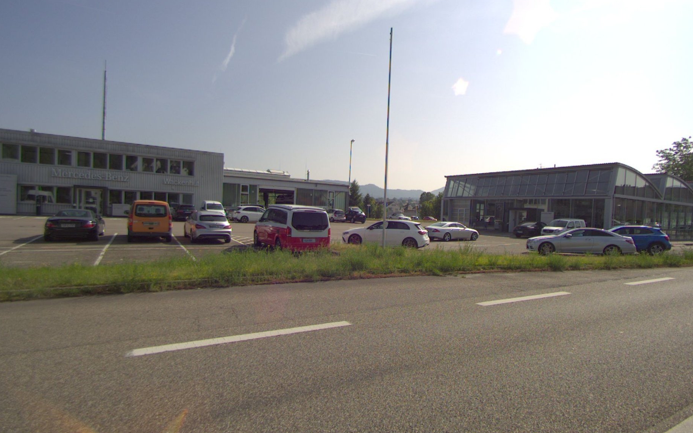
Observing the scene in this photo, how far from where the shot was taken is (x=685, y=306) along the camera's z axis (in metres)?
7.10

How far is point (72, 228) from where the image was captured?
15418mm

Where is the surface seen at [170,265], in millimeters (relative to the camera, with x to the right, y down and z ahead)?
(-3939, 1057, 8393)

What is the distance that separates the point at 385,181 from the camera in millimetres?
13382

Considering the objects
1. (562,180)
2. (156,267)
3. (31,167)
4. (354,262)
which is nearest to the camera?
(156,267)

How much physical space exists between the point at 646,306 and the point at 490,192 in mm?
38458

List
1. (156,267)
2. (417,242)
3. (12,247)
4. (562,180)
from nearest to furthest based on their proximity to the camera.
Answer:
1. (156,267)
2. (12,247)
3. (417,242)
4. (562,180)

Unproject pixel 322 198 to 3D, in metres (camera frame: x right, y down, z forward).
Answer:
(-3.23, -2.29, 50.20)

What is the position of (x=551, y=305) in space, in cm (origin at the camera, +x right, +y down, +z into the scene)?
(395, 164, 711)

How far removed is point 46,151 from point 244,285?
39.7m

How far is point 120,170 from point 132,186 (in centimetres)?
161

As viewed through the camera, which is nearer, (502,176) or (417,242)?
(417,242)

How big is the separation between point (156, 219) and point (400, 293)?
509 inches

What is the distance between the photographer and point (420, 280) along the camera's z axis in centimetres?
974

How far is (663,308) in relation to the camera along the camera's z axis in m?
6.98

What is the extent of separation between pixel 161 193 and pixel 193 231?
28.6m

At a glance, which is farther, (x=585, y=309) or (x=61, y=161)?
(x=61, y=161)

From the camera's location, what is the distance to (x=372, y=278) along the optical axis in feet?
32.8

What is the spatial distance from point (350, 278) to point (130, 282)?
5.07 m

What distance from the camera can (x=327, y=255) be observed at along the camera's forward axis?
10346 mm

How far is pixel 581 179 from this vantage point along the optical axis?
34960 millimetres

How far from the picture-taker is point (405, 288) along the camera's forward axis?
853 cm

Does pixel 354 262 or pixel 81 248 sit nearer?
pixel 354 262
